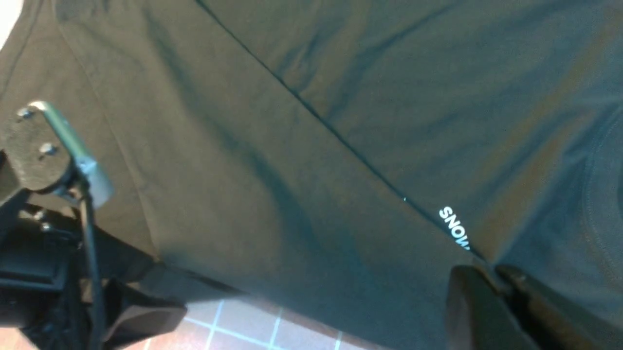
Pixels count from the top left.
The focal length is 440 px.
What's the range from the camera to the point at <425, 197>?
330 mm from the camera.
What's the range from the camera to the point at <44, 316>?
243 mm from the camera.
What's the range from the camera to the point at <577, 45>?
341 mm from the camera.
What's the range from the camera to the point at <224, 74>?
395 mm from the camera.
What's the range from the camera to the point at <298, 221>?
343 mm from the camera.
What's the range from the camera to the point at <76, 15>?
452 mm from the camera.
